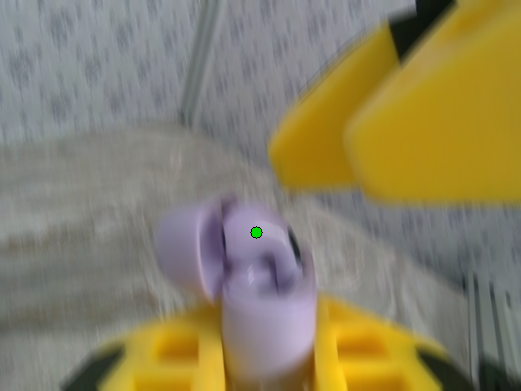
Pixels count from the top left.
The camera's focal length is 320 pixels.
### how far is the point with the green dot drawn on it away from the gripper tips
1.3 in in a straight line.

